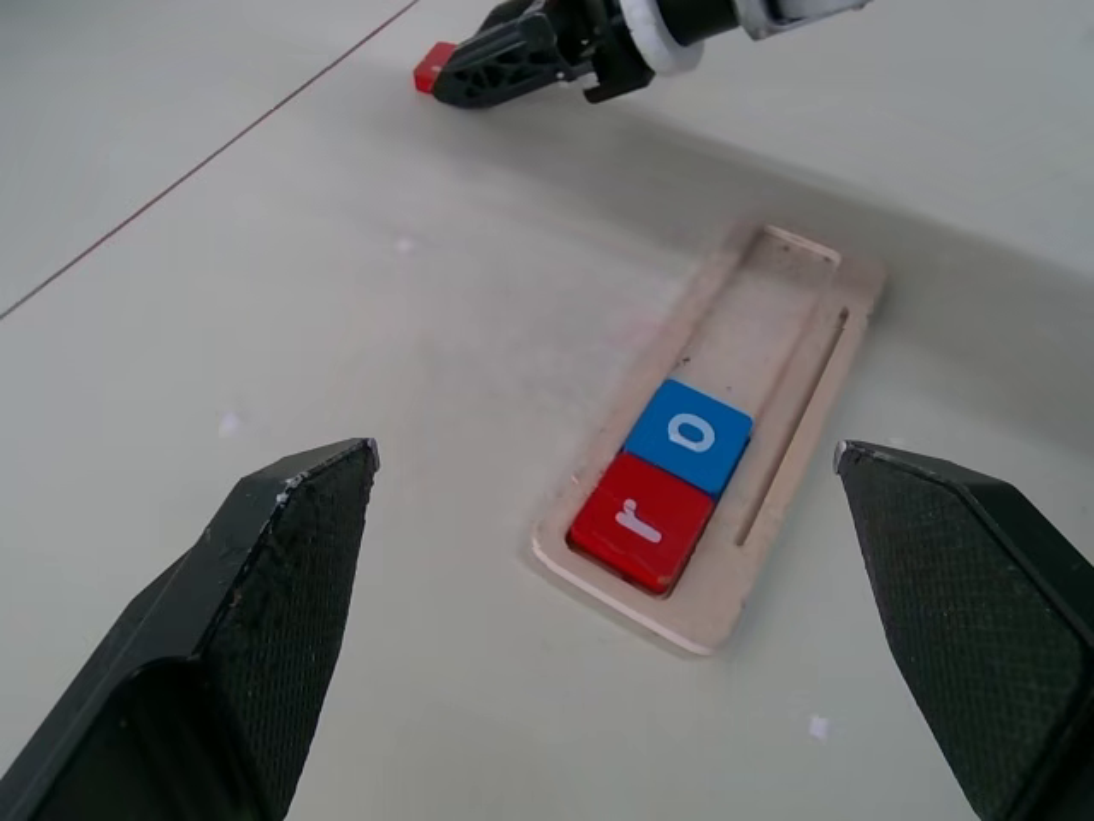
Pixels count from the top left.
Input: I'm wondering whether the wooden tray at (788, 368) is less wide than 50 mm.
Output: nope
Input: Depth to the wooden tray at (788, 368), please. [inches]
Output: approximately 8.8 in
